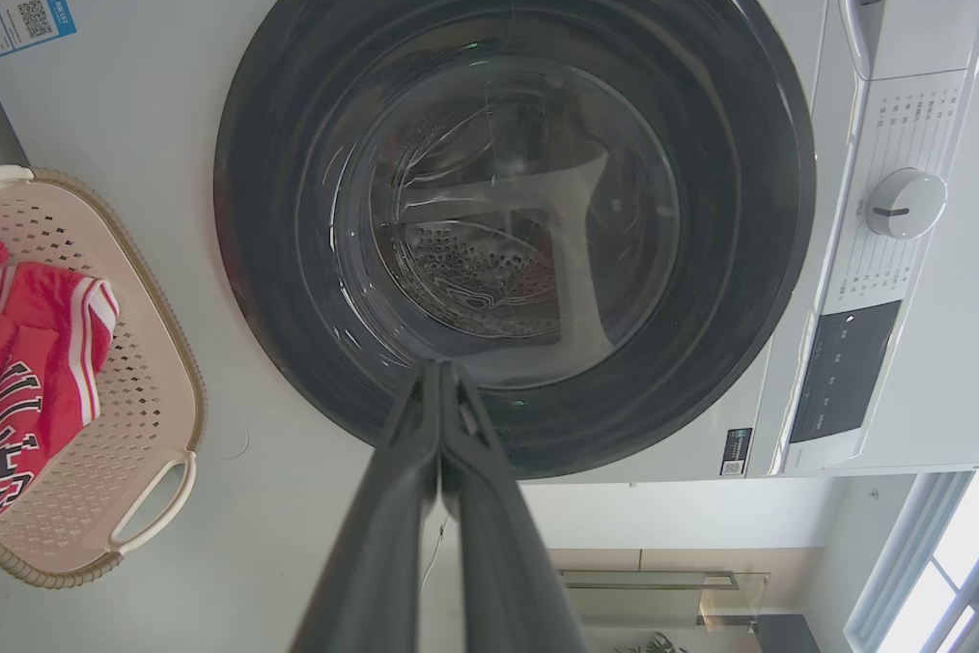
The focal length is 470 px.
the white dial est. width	5.6 cm
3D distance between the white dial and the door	49.0 cm
